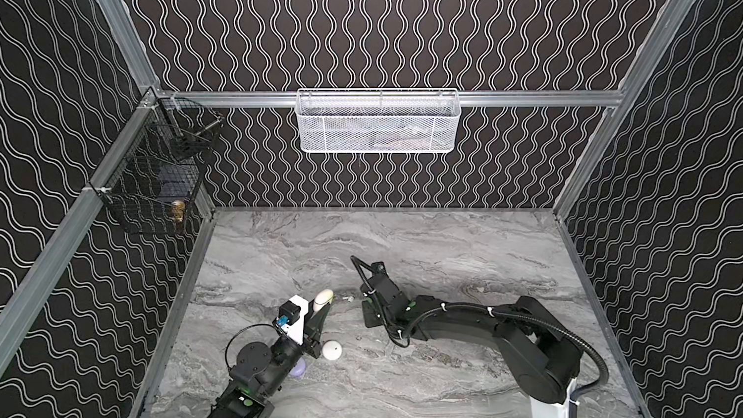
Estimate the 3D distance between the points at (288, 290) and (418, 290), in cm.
36.6
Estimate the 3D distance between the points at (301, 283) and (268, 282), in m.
0.10
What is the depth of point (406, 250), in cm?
113.2
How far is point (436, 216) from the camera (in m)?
1.21
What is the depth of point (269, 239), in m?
1.15
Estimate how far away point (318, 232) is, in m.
1.17
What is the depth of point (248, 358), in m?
0.61
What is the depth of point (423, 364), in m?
0.91
